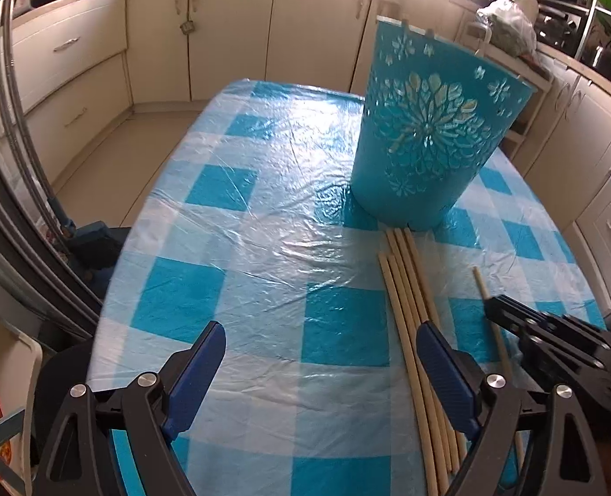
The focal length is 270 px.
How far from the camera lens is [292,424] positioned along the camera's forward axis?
0.124m

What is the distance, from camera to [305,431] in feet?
0.401

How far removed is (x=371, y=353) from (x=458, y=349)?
0.222ft

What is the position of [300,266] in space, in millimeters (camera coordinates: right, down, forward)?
(-4, 13, 191)

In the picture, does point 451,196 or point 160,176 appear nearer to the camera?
point 451,196

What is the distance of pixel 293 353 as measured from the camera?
15.2 cm

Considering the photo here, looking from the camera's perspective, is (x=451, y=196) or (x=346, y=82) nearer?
(x=451, y=196)

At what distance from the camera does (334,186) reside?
0.823 feet

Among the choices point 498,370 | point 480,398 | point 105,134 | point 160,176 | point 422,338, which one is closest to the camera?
point 480,398

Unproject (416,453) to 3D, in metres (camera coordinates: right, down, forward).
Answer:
(0.063, 0.121, 0.114)

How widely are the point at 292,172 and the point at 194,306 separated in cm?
15.6

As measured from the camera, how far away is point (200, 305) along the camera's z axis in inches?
6.38

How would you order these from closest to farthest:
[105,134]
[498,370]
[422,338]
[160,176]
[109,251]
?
[422,338] → [498,370] → [160,176] → [109,251] → [105,134]

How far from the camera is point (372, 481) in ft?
0.341

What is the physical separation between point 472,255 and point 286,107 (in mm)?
298

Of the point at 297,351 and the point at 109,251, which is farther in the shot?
the point at 109,251

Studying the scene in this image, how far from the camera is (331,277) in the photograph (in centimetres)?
18.9

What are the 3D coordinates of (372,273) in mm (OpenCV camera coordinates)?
(49, 18, 195)

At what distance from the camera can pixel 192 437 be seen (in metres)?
0.110

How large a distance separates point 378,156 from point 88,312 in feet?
1.603

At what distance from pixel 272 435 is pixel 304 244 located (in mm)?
135

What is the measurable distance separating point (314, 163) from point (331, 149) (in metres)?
0.037

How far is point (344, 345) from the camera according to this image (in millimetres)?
158
